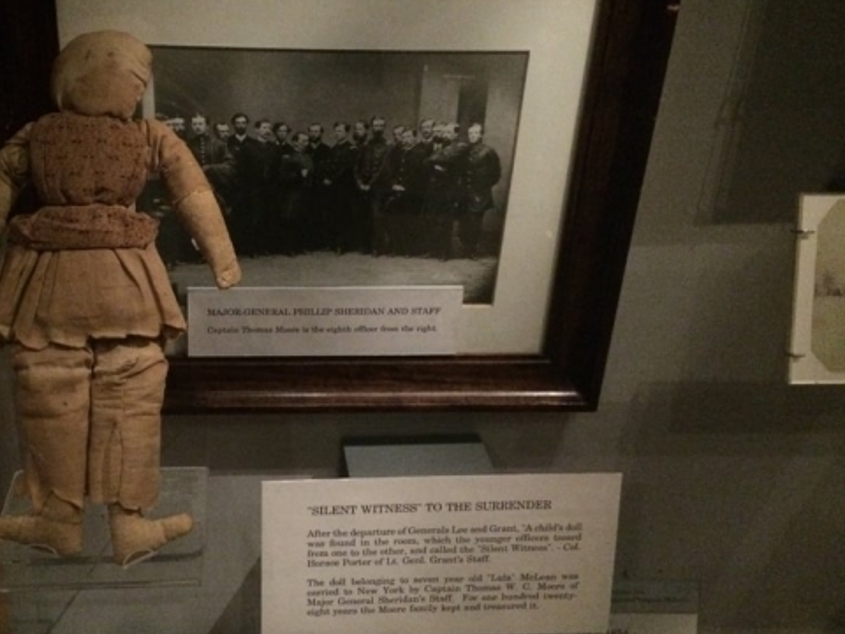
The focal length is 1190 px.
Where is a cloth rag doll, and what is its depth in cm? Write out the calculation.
Position in the image: (87, 294)
Opposite edges: (71, 553), (92, 36)
Apparent size = sqrt((92 - 71)^2 + (553 - 36)^2) = 517 px
Real size: about 26.6 cm
Distance from the camera = focal length * real size / apparent size = 1190 * 26.6 / 517 = 61.2 cm
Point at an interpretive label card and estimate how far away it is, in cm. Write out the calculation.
Position in the image: (439, 555)
Opposite edges: (263, 562), (615, 545)
Apparent size = sqrt((615 - 263)^2 + (562 - 545)^2) = 352 px
Real size: about 21.0 cm
Distance from the camera = focal length * real size / apparent size = 1190 * 21.0 / 352 = 71.0 cm
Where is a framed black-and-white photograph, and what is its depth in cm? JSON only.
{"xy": [389, 76], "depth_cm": 68.2}
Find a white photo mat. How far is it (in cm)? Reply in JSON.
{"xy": [409, 32], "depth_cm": 67.0}
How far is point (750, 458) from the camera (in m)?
0.808
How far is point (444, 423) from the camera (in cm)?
77.8
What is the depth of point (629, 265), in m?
0.739
